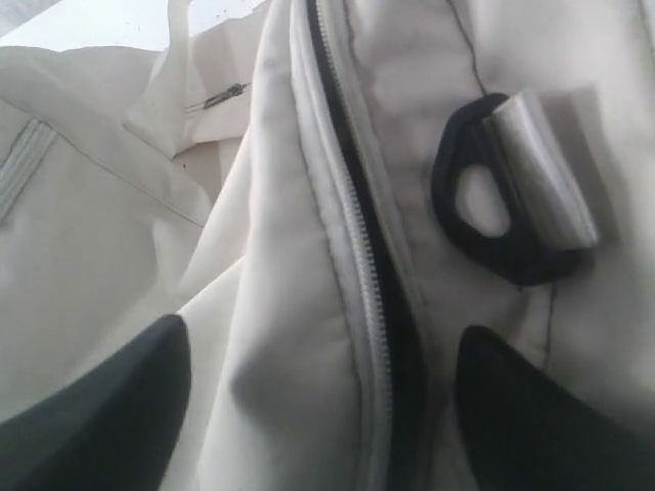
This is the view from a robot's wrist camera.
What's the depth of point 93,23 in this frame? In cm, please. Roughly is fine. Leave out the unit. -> 61
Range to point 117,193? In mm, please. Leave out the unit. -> 329
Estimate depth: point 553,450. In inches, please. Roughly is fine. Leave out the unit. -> 3
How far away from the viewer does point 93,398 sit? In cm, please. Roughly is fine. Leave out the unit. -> 8
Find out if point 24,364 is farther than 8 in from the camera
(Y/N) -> Y.
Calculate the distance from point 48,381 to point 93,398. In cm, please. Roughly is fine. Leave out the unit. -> 24
